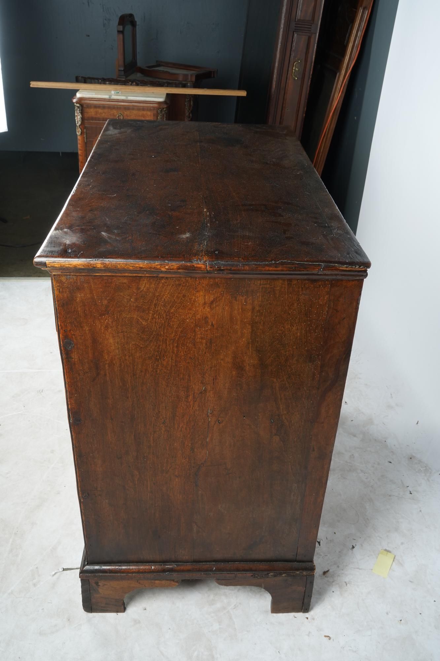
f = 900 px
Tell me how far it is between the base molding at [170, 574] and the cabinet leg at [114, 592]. approx. 0.14 meters
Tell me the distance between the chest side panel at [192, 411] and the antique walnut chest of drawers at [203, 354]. approx. 0.15 meters
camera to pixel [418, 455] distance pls approx. 2.77 meters
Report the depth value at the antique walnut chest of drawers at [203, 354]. approx. 1.88 meters
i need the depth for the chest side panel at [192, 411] approx. 1.95 meters
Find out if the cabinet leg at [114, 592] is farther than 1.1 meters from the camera yes
